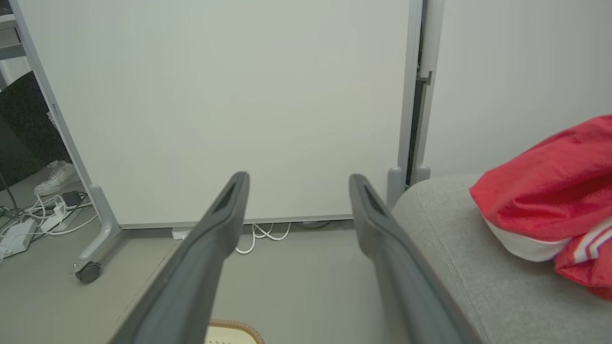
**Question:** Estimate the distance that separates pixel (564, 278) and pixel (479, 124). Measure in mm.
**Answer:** ~542mm

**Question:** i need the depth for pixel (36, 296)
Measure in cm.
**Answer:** The camera is 70.8cm from pixel (36, 296).

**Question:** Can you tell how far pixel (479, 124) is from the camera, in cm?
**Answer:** The depth is 67.5cm.

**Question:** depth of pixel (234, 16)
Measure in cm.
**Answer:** That's 57.7cm.

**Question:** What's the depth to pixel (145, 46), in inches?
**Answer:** Approximately 23.9in.

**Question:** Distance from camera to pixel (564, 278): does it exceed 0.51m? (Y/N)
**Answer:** N

